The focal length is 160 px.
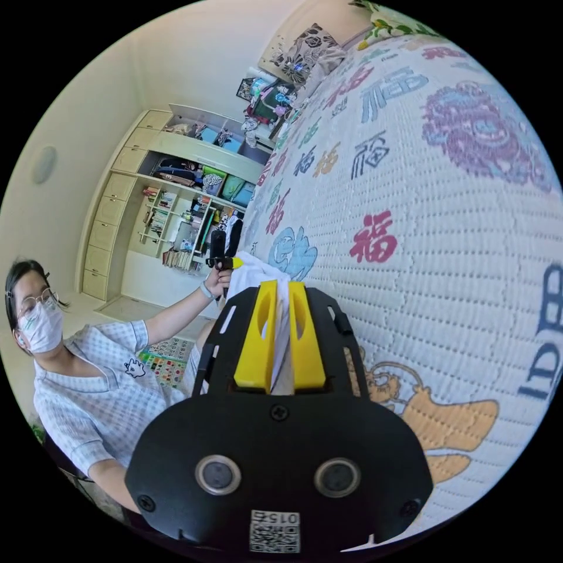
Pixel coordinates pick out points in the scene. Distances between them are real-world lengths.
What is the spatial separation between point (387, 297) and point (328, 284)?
0.063 metres

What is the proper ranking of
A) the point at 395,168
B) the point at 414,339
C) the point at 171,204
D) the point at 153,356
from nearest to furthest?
the point at 414,339, the point at 395,168, the point at 153,356, the point at 171,204

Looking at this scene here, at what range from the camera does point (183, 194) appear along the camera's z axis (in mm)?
2031

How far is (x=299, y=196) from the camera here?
257 millimetres

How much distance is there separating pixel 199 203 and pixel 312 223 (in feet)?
8.264

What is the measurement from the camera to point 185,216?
217.7cm

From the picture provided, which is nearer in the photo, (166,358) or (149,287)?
(166,358)

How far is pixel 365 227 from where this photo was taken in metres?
0.124

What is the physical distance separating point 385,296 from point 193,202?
9.119 feet

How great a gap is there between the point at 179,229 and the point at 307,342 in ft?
9.086

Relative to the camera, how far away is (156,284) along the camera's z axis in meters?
2.312

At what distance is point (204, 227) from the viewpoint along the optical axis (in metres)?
2.130

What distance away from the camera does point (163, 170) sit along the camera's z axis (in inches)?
64.69

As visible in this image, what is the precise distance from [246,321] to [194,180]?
2.604 meters

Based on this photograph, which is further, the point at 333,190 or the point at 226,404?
the point at 333,190

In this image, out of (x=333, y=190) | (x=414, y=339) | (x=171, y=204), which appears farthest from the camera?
(x=171, y=204)

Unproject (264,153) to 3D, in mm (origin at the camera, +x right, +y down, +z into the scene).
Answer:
(-230, -1993, 2039)

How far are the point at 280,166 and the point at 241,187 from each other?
6.462 ft

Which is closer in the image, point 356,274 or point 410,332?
point 410,332

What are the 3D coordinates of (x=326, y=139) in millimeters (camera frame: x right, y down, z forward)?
(84, -264, 222)

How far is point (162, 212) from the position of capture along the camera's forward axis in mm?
2045

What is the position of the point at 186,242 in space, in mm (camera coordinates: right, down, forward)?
(-1398, -635, 2180)

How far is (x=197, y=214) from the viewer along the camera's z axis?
2108mm
